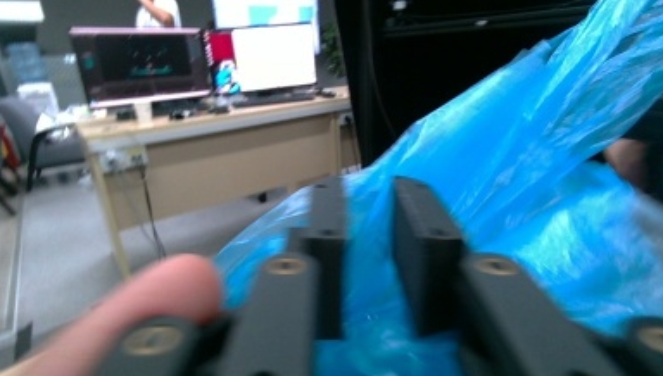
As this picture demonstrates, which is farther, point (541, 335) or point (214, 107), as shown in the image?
point (214, 107)

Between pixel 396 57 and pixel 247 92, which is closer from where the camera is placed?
pixel 396 57

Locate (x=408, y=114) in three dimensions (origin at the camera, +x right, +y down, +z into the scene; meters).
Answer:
(0.332, -0.316, 1.610)

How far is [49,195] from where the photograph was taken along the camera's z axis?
115.43 inches

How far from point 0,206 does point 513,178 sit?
362.8cm

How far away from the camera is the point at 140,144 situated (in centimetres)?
150.3

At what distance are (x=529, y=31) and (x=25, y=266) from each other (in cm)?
251.3

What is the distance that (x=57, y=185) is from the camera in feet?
10.34

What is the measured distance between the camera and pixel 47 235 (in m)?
2.29

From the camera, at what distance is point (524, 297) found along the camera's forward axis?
6.3 centimetres

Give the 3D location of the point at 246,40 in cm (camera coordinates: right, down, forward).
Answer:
(-47.2, -81.9, 207.2)

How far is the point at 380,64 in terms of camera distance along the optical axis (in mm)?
1597

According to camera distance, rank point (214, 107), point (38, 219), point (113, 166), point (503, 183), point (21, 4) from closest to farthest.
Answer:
point (503, 183) < point (113, 166) < point (214, 107) < point (38, 219) < point (21, 4)

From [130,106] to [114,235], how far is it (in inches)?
24.36

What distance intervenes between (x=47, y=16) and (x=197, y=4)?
1530 mm

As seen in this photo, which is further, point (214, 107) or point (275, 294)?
point (214, 107)

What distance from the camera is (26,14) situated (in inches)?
143.44

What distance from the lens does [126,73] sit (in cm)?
178.1

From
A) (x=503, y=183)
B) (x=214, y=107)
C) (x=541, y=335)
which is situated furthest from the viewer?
(x=214, y=107)

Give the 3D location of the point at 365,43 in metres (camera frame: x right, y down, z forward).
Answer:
(0.142, -0.606, 1.567)

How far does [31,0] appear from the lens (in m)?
3.69

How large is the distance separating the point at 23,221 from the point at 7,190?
2.385ft

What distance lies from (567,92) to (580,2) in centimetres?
113.0
